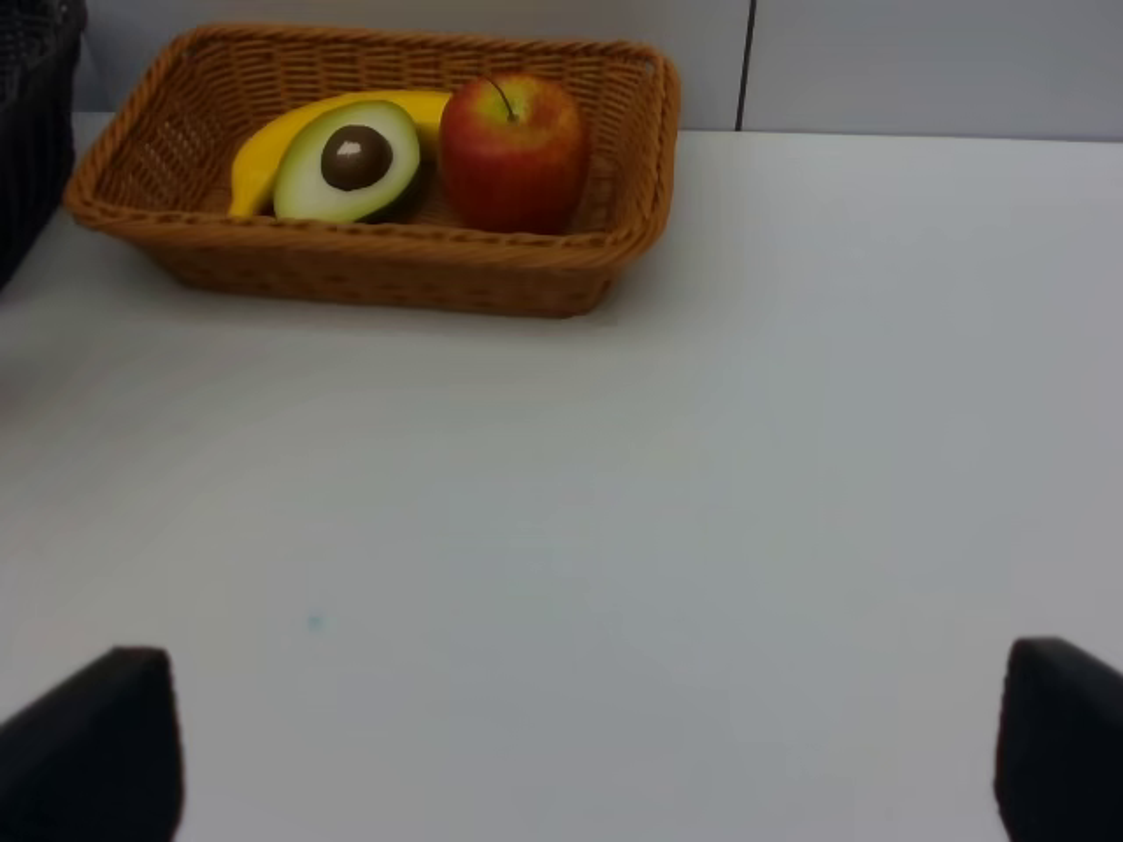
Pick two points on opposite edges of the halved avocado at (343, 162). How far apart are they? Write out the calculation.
Physical span ≈ 7.5 cm
Edge pixels: (281, 162), (420, 162)
Span in pixels = 420 - 281 = 139 px
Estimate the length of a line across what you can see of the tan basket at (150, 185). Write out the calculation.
Physical span ≈ 29.8 cm
Edge pixels: (88, 154), (670, 184)
Span in pixels = √((670 - 88)² + (184 - 154)²) = 583 px
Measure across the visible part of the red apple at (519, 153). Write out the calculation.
Physical span ≈ 7.7 cm
Edge pixels: (441, 153), (588, 153)
Span in pixels = 588 - 441 = 147 px
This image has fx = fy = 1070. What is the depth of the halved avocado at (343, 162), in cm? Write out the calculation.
Distance = focal length · physical span / span in pixels = 1070 · 7.5 / 139 = 57.7 cm
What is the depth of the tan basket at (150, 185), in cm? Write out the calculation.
Distance = focal length · physical span / span in pixels = 1070 · 29.8 / 583 = 54.7 cm
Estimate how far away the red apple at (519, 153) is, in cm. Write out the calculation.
Distance = focal length · physical span / span in pixels = 1070 · 7.7 / 147 = 56.0 cm
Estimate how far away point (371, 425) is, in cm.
51.9
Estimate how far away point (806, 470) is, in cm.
50.8
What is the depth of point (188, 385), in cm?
53.4
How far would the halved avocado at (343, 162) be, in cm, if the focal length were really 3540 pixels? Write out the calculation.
Distance = focal length · physical span / span in pixels = 3540 · 7.5 / 139 = 191.0 cm
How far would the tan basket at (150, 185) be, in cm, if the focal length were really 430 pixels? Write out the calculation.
Distance = focal length · physical span / span in pixels = 430 · 29.8 / 583 = 22.0 cm
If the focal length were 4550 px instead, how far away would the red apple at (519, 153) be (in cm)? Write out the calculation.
Distance = focal length · physical span / span in pixels = 4550 · 7.7 / 147 = 238.3 cm
